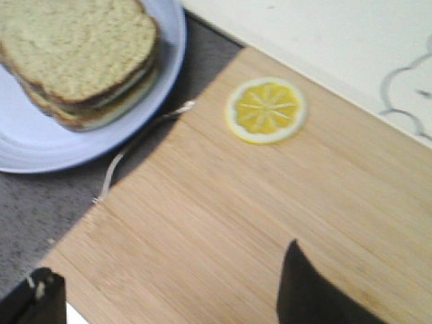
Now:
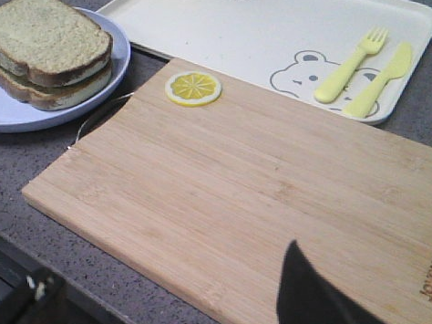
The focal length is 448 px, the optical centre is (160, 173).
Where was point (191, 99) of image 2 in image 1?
[259, 133]
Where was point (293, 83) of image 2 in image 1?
[418, 96]
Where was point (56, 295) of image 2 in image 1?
on the gripper
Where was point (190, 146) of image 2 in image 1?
[248, 216]
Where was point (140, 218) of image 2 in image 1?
out of view
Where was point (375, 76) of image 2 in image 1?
out of view
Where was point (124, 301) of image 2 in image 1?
out of view
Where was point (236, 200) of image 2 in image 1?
hidden
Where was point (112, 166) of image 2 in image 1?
[143, 241]
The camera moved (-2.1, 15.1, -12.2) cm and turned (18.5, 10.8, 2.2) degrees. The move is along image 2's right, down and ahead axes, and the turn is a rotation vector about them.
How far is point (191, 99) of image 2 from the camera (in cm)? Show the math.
Match in image 1: (259, 133)
Lens distortion: small
With the camera's turn undone = (259, 133) rotated by (-18.5, -10.8, -2.2) degrees = (175, 277)
Disparity in y = 277 - 99 = 178 px
Pixels from centre = 277 - 173 = 104 px
Depth = (focal length · move down - pixels from centre · move ahead) / disparity = (448 · 15.1 - 104 · (-12.2)) / 178 = (6764.8 - (-1268.8)) / 178 = 8033.6 / 178 = 45.1 cm
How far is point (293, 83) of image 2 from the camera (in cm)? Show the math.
Match in image 1: (418, 96)
Lens distortion: small
With the camera's turn undone = (418, 96) rotated by (-18.5, -10.8, -2.2) degrees = (314, 235)
Disparity in y = 235 - 83 = 152 px
Pixels from centre = 235 - 173 = 62 px
Depth = (focal length · move down - pixels from centre · move ahead) / disparity = (448 · 15.1 - 62 · (-12.2)) / 152 = (6764.8 - (-756.4)) / 152 = 7521.2 / 152 = 49.5 cm
